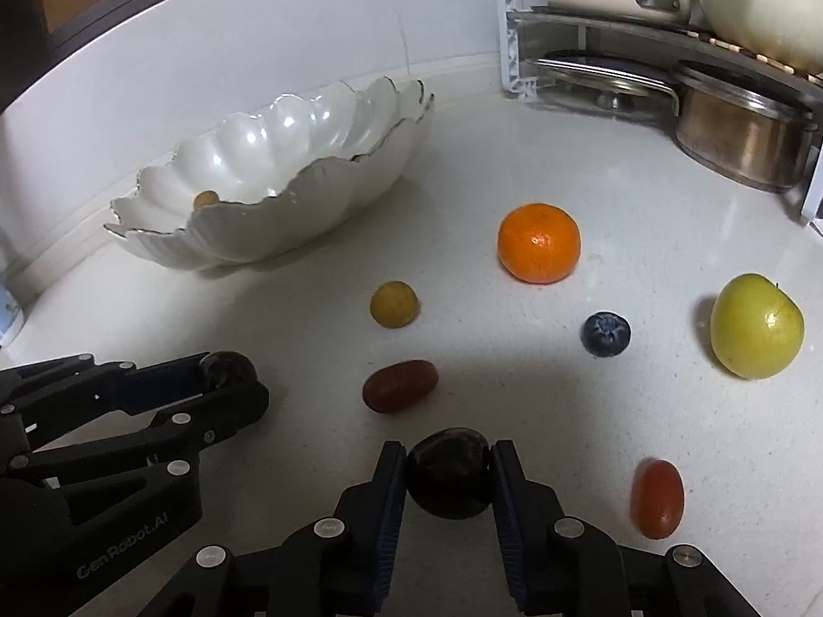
Input: Hey, how wide's the small golden fruit located at (396, 304)? A rough figure will do. Use a full sentence.
Output: From the image, the width of the small golden fruit located at (396, 304) is estimated at 0.02m.
Input: Looking at this photo, what's the depth of the small golden fruit located at (396, 304)? A rough figure will do. Use a full sentence.
Output: Relative to the camera, the small golden fruit located at (396, 304) sits at a depth of 0.19m.
Input: What depth would a depth sensor at the camera report for the scalloped bowl located at (273, 201)? A rough figure will do. Use a full sentence.
Output: The photo places the scalloped bowl located at (273, 201) at a depth of 0.19m.
